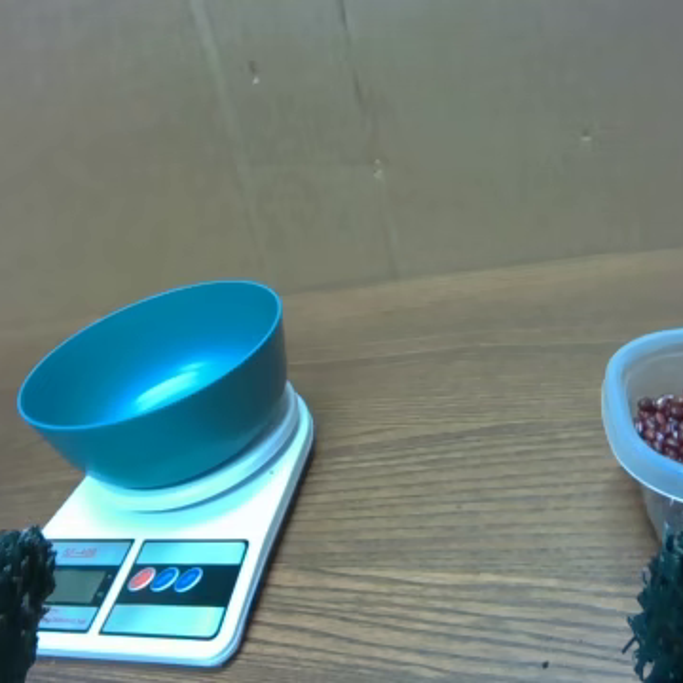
<question>How much is the width of the blue bowl (cm)?</question>
<answer>14.0 centimetres.</answer>
